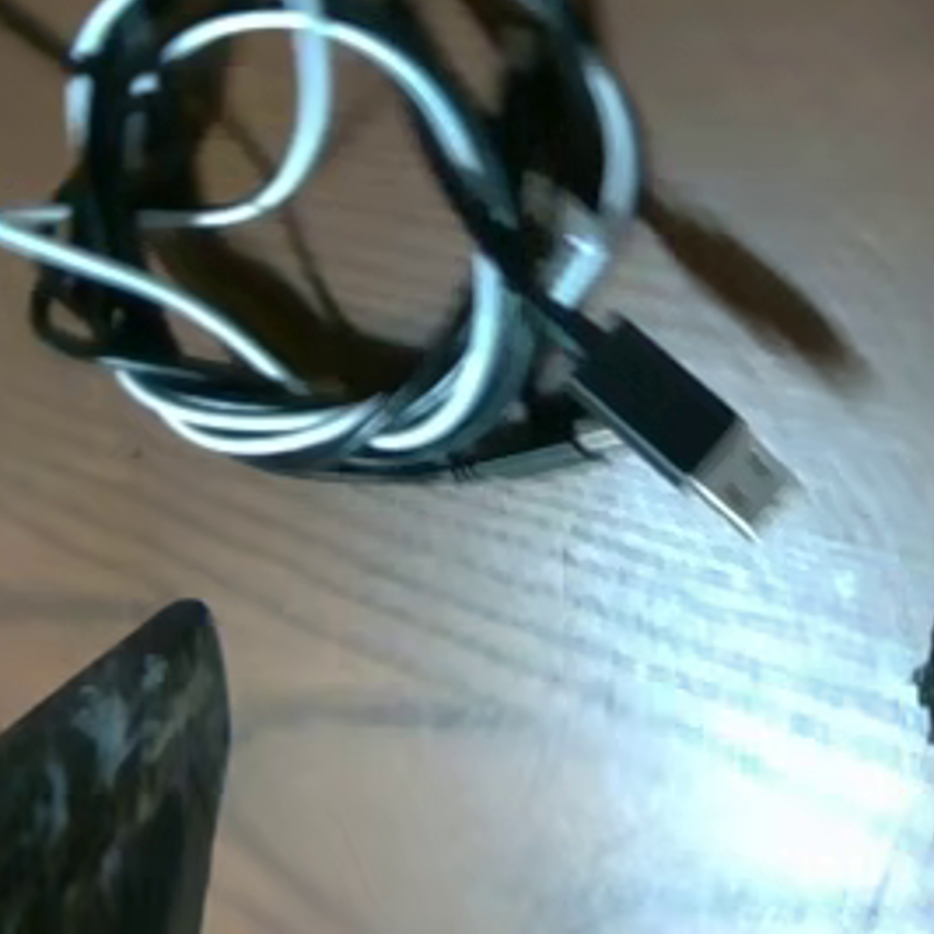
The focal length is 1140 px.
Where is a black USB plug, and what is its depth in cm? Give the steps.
Location: (669, 414)
Edges: (651, 465), (712, 392)
Size in the image = √((712 − 651)² + (465 − 392)²) = 95 px
True size ≈ 1.6 cm
Depth = focal length × true size / size in the image = 1140 × 1.6 / 95 = 19.2 cm
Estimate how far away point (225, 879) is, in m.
0.282
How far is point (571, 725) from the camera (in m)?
0.231
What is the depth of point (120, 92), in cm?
22.7
